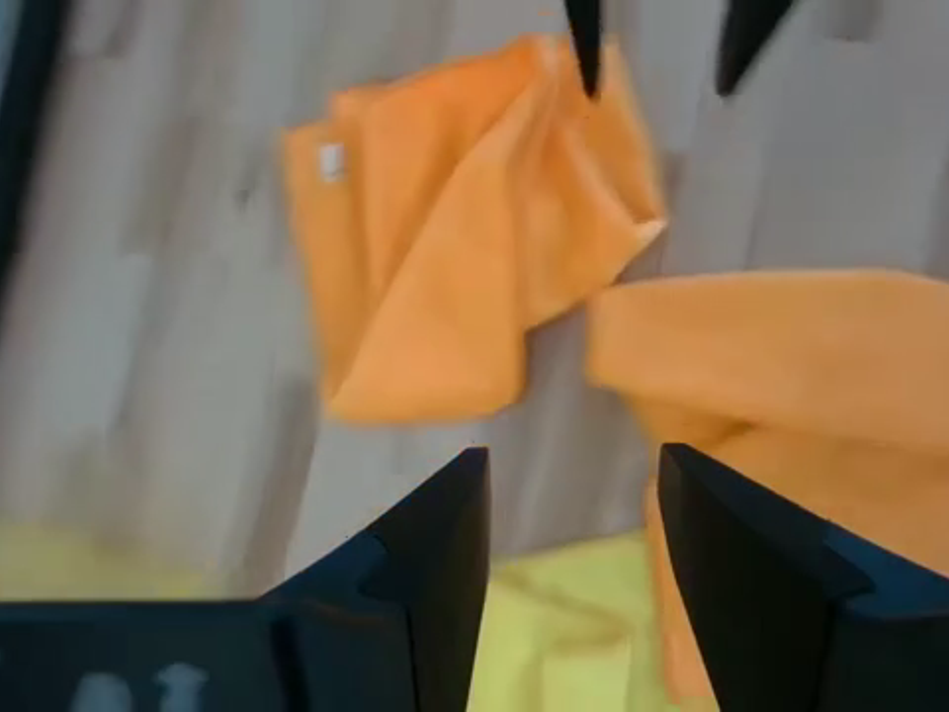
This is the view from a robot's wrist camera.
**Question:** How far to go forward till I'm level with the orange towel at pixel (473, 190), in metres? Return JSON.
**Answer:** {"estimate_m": 0.276}

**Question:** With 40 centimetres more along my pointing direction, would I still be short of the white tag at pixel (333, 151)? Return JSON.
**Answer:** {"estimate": false}

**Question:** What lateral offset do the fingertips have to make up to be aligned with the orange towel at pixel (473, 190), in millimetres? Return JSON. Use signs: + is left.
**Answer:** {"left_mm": 33}

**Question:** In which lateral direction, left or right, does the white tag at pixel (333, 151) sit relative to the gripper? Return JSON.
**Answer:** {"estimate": "left"}

